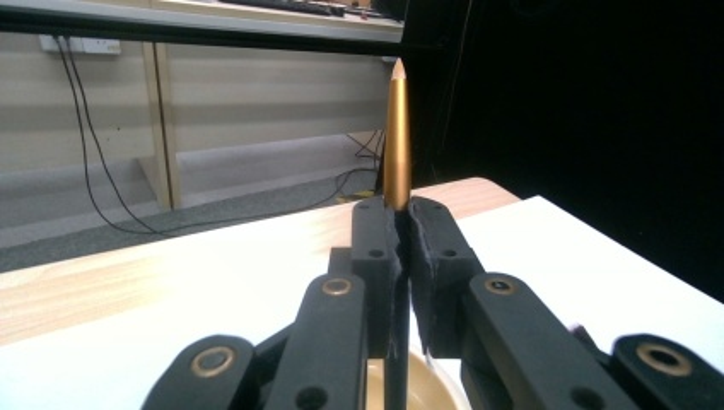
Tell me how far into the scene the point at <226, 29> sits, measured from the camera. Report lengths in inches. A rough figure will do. 33 in
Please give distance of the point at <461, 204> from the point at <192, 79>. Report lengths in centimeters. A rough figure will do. 108 cm
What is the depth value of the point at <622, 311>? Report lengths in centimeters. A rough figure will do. 36 cm
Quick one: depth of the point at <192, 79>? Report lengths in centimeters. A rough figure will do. 123 cm
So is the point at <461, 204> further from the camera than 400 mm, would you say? yes
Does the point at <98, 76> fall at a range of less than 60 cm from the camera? no
